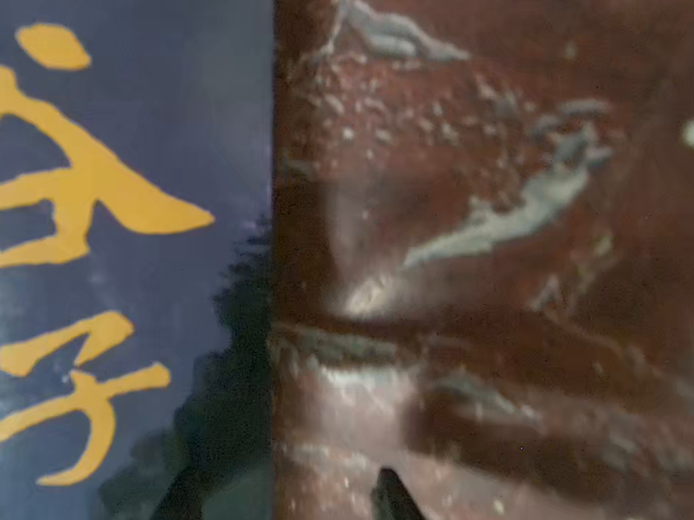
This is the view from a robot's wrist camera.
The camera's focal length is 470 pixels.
pixel <219, 282> camera distance = 8.6 cm
nearer of pixel <70, 31> and pixel <225, 332> = pixel <70, 31>
pixel <612, 356> distance to camera = 8.7 cm
d(pixel <225, 332>, pixel <657, 377>) = 7.3 cm
pixel <493, 158> → pixel <612, 356> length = 3.7 cm
sensor-to-pixel <493, 158> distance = 7.9 cm
depth reading for pixel <657, 377> = 8.6 cm
